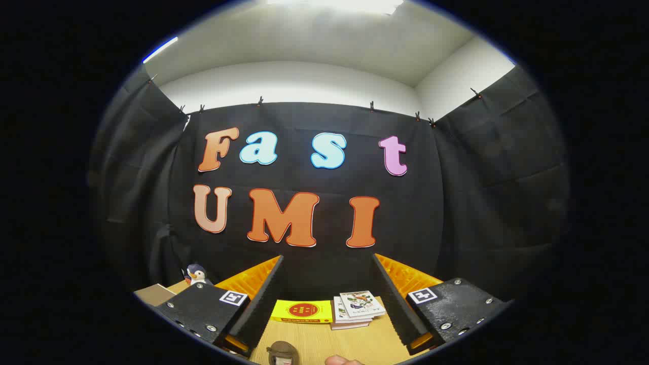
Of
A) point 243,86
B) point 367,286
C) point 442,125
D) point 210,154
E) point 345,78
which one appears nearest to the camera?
point 367,286

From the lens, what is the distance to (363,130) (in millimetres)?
975

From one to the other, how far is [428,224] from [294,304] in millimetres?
903

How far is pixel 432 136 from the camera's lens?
1046 mm

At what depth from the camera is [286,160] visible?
0.891 metres

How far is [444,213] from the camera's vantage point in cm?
91.0

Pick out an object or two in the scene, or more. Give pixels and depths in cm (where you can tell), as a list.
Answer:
- light wooden tabletop [355, 344]
- tan cardboard box [153, 292]
- yellow booklet [301, 311]: 52.6 cm

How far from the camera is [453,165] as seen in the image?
889 millimetres

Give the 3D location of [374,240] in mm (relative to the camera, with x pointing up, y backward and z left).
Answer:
(-313, -832, -237)

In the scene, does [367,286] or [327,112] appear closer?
[367,286]

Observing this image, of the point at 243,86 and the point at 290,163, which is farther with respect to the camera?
the point at 243,86

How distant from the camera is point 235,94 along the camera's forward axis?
4.164ft

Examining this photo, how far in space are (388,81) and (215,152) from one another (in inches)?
95.53

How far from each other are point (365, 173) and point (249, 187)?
65.0cm

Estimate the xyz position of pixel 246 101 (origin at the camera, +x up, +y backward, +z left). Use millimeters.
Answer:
(968, -1249, 810)

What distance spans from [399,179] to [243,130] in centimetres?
104.4

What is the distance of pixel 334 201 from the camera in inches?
33.81

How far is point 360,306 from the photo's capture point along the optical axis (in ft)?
1.737
